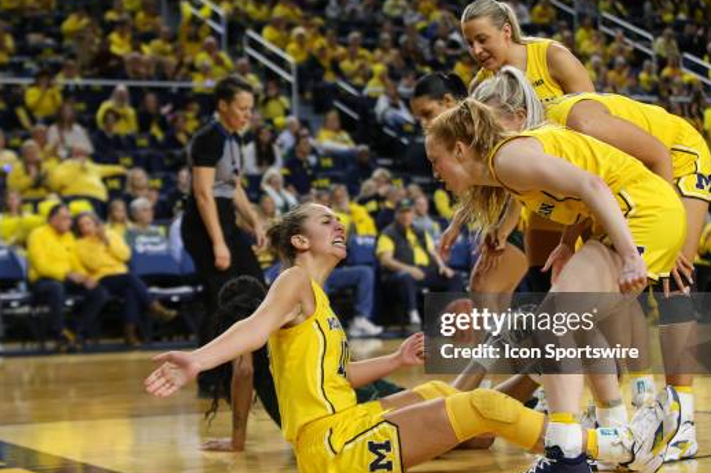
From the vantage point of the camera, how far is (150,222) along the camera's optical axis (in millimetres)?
12366

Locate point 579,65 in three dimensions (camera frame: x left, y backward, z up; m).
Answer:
(-0.87, -5.39, 0.66)

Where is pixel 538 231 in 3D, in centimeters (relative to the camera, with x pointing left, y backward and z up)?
(-71, -542, 2)

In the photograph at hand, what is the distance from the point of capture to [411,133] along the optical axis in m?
16.5

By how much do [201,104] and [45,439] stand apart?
953 centimetres

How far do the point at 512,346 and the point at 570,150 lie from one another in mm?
734

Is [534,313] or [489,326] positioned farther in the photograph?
[489,326]

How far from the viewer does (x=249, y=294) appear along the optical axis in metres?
5.86

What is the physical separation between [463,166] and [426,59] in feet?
46.9

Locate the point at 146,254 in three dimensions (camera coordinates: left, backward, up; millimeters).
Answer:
(1846, -12241, -157)

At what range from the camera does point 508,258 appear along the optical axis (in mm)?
5902

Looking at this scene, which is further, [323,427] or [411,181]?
[411,181]

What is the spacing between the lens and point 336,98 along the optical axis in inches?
668

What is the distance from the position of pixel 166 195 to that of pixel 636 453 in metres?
9.27

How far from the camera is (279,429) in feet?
20.7

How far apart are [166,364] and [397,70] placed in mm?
14340

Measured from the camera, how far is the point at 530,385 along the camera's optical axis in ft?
17.6

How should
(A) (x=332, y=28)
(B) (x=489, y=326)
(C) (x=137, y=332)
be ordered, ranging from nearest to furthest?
(B) (x=489, y=326)
(C) (x=137, y=332)
(A) (x=332, y=28)

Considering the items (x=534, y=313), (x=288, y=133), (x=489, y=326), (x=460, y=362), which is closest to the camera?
(x=534, y=313)

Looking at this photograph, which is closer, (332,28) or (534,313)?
(534,313)

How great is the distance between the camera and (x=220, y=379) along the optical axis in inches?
235

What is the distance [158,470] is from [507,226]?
1732mm

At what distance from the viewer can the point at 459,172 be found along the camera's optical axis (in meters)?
4.36
